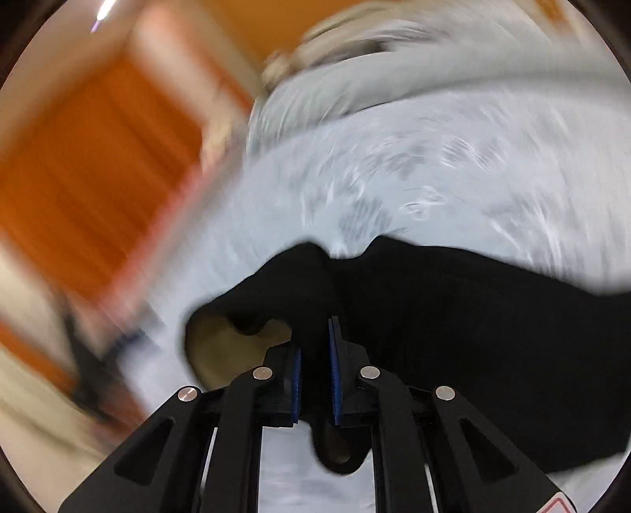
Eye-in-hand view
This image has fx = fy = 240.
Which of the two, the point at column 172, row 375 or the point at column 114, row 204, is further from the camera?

point at column 114, row 204

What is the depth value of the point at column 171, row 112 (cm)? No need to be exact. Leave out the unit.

171

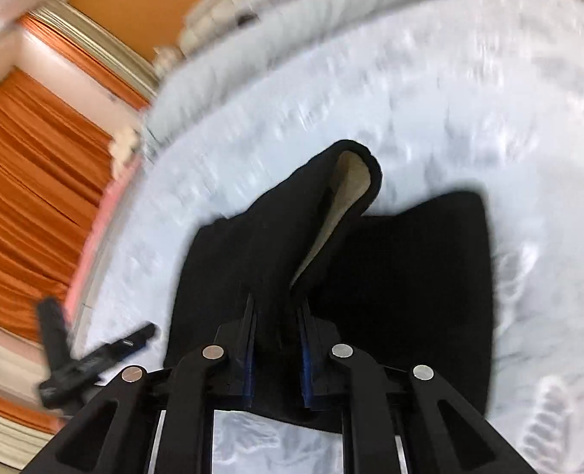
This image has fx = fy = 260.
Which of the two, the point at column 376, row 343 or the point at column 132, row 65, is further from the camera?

point at column 132, row 65

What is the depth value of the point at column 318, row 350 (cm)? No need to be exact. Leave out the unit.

8

